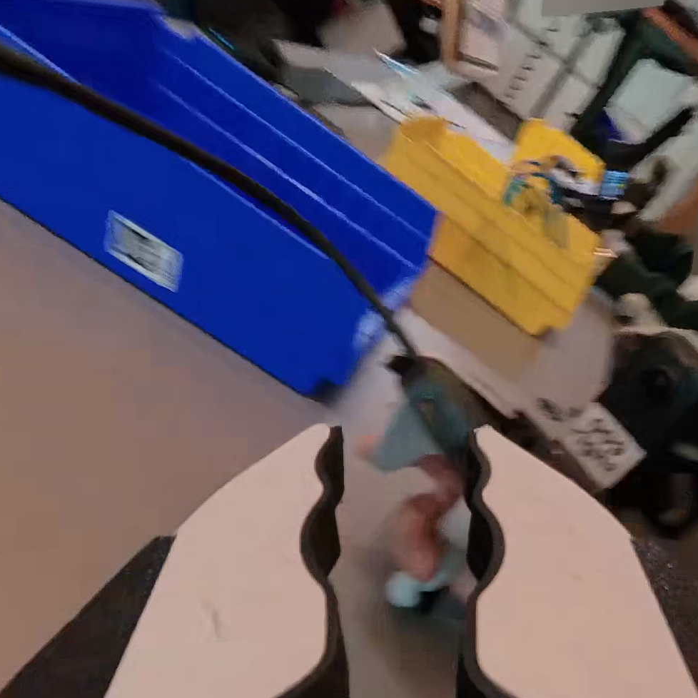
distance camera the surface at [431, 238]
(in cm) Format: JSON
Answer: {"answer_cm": 54.1}
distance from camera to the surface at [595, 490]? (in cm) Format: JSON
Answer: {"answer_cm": 28.5}
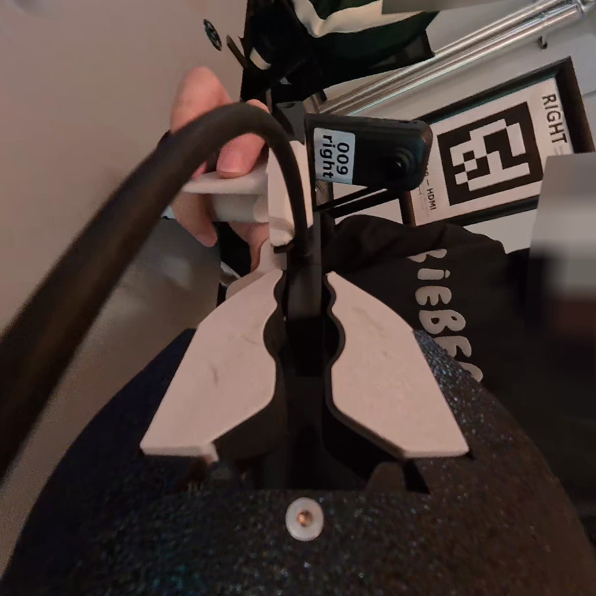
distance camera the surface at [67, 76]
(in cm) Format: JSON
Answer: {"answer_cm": 23.8}
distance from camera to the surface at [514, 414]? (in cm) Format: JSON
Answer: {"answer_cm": 32.6}
